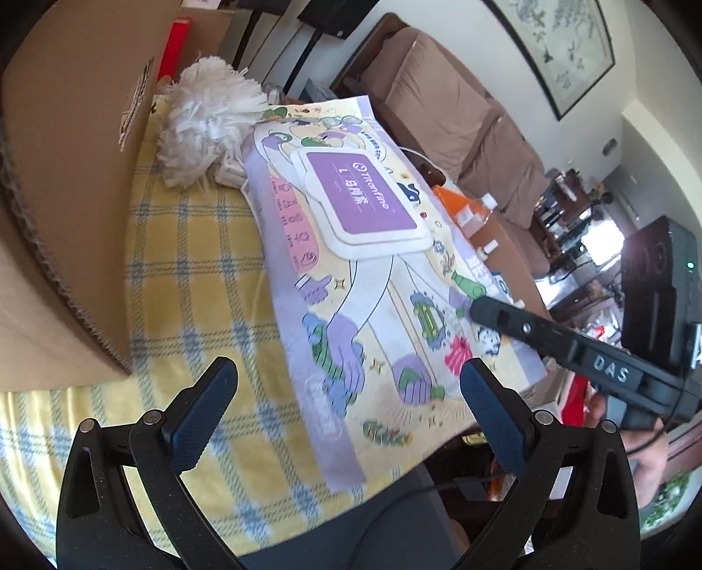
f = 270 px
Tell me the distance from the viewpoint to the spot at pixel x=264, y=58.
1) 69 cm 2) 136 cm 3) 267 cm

1

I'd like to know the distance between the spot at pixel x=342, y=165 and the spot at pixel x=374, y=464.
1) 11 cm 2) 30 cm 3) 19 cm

3

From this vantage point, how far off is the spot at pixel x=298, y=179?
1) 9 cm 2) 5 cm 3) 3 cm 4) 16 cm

4

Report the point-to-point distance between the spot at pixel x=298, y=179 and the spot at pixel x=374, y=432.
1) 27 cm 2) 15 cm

2

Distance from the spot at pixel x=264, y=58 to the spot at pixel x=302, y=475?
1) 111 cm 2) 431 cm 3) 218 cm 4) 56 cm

1

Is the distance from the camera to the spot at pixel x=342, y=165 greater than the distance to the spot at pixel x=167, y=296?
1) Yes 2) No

1

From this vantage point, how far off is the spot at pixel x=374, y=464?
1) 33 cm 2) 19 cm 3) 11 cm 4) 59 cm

3

